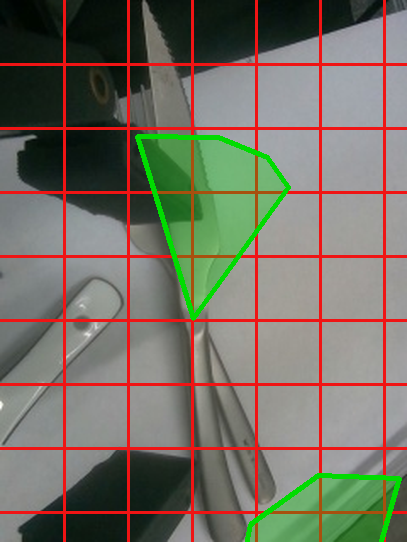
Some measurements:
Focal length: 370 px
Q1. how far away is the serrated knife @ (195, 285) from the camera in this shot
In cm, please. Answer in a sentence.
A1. Seen from the camera, the serrated knife @ (195, 285) lies at a depth of 15.2 centimeters.

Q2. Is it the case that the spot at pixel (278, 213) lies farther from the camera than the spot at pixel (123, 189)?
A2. Yes.

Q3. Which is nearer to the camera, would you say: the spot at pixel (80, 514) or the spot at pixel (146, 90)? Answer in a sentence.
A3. Of the spot at pixel (146, 90) and the spot at pixel (80, 514), the one nearer the lens is the spot at pixel (80, 514).

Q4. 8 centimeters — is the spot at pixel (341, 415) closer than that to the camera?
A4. No.

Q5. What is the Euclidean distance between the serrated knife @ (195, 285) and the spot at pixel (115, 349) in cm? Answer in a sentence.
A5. The real-world distance between the serrated knife @ (195, 285) and the spot at pixel (115, 349) is approximately 4.3 centimeters.

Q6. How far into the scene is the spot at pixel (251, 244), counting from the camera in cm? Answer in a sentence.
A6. The estimated depth of the spot at pixel (251, 244) from the camera is 17.9 centimeters.

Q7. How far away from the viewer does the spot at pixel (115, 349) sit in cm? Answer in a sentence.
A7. The spot at pixel (115, 349) lies at roughly 15.3 centimeters from the camera.

